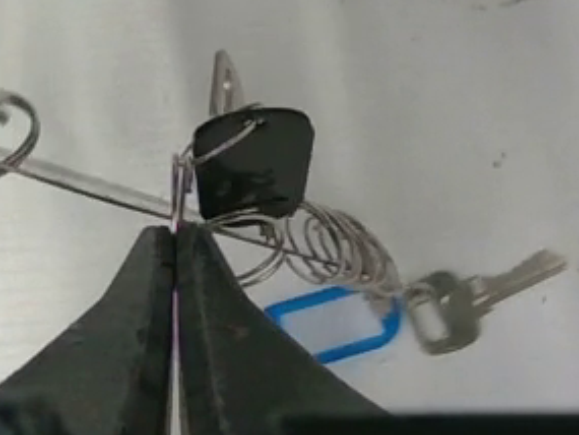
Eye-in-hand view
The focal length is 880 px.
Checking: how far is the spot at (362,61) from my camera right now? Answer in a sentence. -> The picture puts the spot at (362,61) at a depth of 29.0 cm.
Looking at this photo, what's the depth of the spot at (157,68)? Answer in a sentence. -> The camera depth at the spot at (157,68) is 28.5 cm.
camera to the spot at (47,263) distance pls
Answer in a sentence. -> Seen from the camera, the spot at (47,263) lies at a depth of 27.9 cm.
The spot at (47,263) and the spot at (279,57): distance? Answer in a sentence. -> A straight line from the spot at (47,263) to the spot at (279,57) would be 10.1 cm long.
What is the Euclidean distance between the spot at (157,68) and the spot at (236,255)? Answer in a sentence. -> Taking depth into account, the spot at (157,68) and the spot at (236,255) are 6.7 cm apart.
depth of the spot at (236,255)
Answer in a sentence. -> The estimated depth of the spot at (236,255) from the camera is 28.3 cm.
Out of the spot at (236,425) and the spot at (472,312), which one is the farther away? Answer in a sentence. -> Comparing the spot at (236,425) with the spot at (472,312), the object at greater depth is the spot at (472,312).
